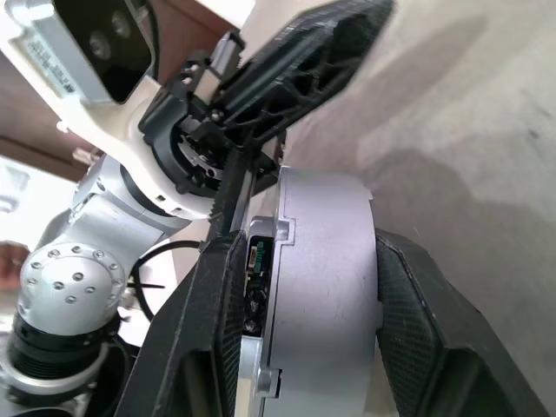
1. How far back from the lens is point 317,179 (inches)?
4.1 inches
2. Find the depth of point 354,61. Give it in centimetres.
10.3 centimetres
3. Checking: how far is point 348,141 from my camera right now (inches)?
7.0 inches
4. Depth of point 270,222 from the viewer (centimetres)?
10.1 centimetres
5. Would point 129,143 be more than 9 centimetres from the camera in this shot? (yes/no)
Yes
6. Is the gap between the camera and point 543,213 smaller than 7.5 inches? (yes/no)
Yes
